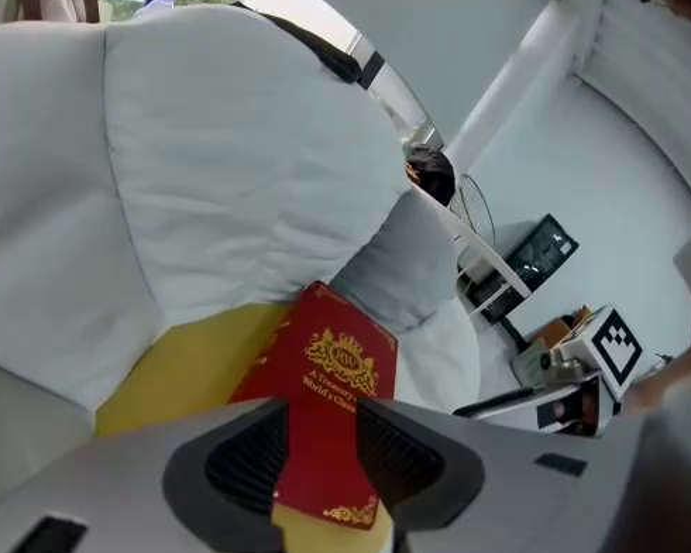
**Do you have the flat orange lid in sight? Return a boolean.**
False

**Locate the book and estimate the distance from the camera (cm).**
column 329, row 392, 21 centimetres

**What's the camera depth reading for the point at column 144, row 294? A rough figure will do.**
17 centimetres

